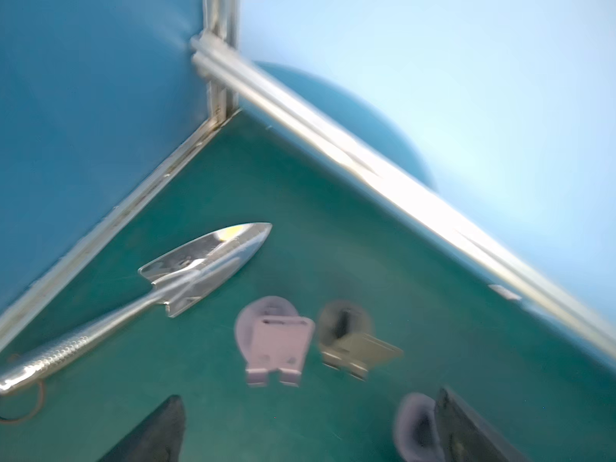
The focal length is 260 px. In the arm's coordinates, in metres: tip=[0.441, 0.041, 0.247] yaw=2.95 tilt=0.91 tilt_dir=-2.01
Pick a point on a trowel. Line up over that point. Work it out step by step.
Trowel: at (183, 280)
Going straight down, the gripper lands at: (242, 387)
Offset right in the picture: about -0.081 m
Offset up in the picture: about 0.109 m
Picture right, in the arm's axes = (cos(yaw), sin(yaw)) = (cos(2.95), sin(2.95)) = (-0.982, 0.190)
Picture up, in the arm's axes = (-sin(yaw), cos(yaw)) = (-0.190, -0.982)
Move = offset right * picture right + offset up * picture up = -0.081 * (-0.982, 0.190) + 0.109 * (-0.190, -0.982) = (0.059, -0.122) m
Goal = tip + move = (0.441, 0.041) + (0.059, -0.122) = (0.500, -0.081) m
Length of the move = sqrt(0.059^2 + (-0.122)^2) = 0.136 m
Lined up before the move (within 0.02 m)? 0.136 >= 0.02, so no
